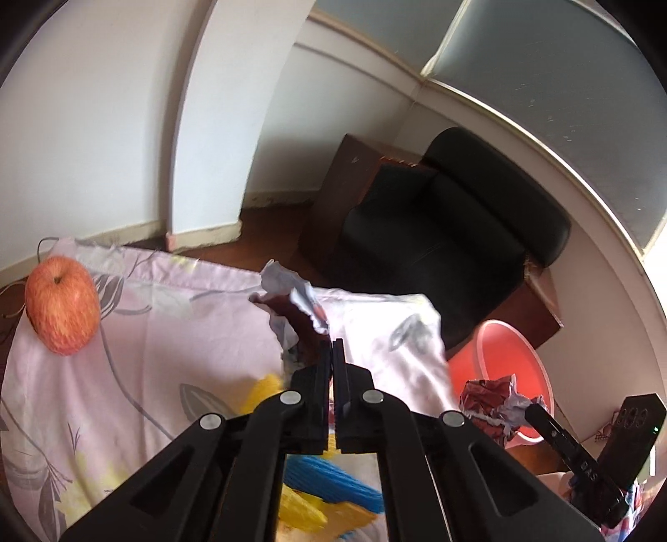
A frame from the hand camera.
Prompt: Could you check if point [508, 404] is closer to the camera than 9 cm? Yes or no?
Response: No

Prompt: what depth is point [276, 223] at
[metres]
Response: 1.190 m

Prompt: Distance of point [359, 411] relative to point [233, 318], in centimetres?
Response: 19.3 cm

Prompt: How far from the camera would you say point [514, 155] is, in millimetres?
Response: 929 mm

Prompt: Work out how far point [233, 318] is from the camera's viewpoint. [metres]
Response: 0.236 m

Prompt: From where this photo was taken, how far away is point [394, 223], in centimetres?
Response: 85.7 cm

